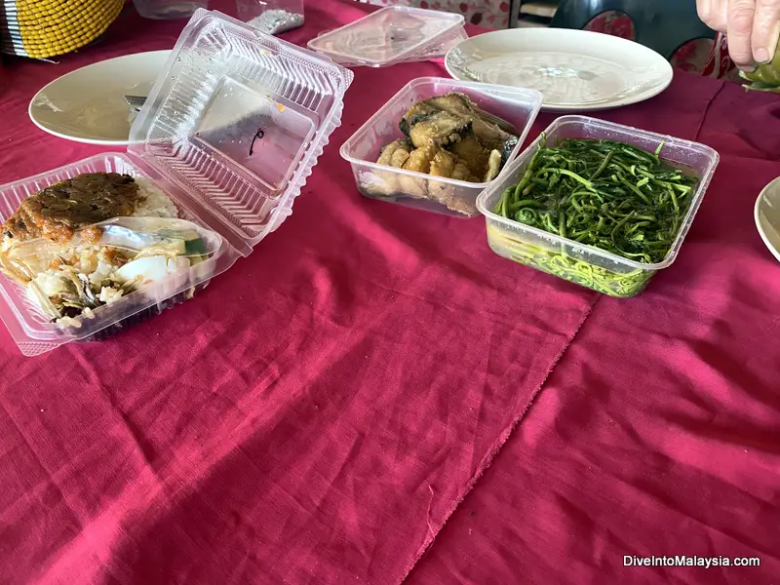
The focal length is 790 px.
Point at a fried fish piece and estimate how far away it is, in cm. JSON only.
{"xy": [476, 116], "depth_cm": 64.5}
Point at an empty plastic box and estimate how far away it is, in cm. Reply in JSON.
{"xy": [392, 37], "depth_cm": 87.4}
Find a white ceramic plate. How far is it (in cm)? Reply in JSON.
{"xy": [564, 67], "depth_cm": 78.1}
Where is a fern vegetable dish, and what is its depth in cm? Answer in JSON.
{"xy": [598, 209], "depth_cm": 55.8}
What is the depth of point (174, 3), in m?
0.950
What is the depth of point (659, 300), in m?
0.549
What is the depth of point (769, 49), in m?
0.625
